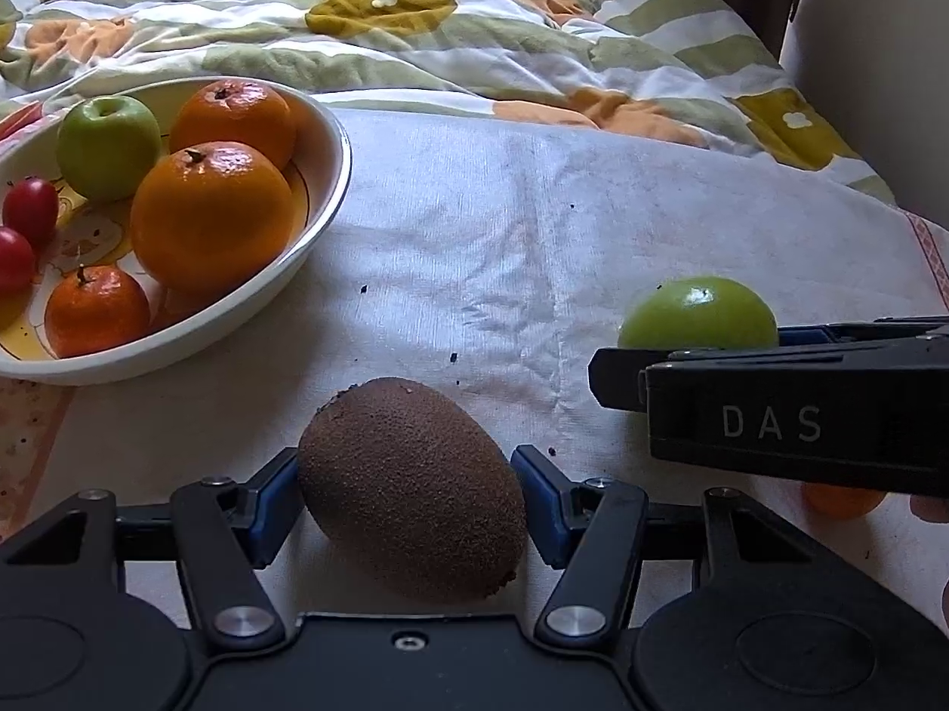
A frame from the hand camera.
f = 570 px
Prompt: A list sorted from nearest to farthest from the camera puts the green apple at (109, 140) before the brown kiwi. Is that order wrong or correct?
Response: wrong

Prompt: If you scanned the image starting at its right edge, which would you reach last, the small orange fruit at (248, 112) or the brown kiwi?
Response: the small orange fruit

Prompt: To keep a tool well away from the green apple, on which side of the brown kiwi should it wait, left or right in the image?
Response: right

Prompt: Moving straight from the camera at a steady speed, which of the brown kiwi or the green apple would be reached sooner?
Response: the brown kiwi

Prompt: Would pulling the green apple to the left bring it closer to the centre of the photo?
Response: no

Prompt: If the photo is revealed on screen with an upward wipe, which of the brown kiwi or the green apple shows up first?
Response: the brown kiwi

